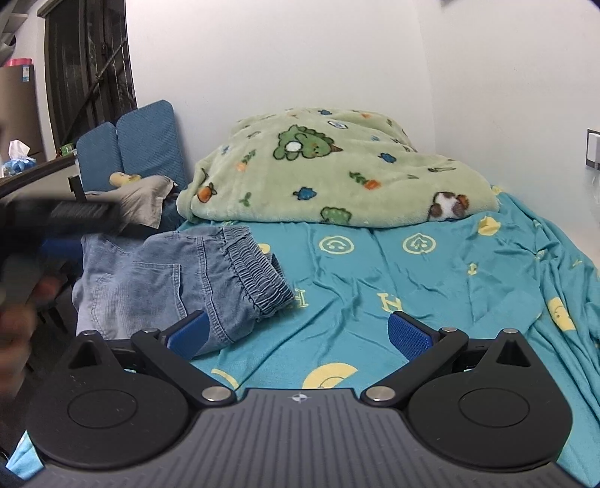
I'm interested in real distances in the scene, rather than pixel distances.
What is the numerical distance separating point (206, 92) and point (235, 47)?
25.4cm

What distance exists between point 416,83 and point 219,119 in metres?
0.930

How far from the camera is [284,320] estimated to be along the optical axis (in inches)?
13.99

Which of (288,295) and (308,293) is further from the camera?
(308,293)

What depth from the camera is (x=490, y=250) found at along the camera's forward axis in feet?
1.354

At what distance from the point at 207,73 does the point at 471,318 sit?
1342 millimetres

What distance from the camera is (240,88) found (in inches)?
43.52

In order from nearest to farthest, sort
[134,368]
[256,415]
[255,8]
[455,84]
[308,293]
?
[256,415] < [134,368] < [308,293] < [455,84] < [255,8]

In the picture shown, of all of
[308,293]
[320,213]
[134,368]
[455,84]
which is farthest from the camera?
[455,84]

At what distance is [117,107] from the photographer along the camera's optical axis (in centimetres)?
121.1

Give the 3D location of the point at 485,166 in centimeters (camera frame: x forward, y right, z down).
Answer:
(78.8, 64.0, -27.0)

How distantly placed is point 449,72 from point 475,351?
3.865ft

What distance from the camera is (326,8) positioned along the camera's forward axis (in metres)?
0.921

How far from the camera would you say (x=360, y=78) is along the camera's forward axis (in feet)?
3.511

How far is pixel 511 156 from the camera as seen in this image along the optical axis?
2.036 ft

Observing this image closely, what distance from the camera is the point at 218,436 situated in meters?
0.042

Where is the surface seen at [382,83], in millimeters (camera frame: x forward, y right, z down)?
(1074, 370, -725)

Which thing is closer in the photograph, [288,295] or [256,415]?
[256,415]

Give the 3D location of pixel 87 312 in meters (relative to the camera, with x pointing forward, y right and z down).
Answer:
(0.316, -0.314, 0.100)

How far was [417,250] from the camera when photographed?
0.486m

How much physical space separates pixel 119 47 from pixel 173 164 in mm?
852

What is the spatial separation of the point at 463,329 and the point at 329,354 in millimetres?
168

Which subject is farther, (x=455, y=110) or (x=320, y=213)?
(x=455, y=110)
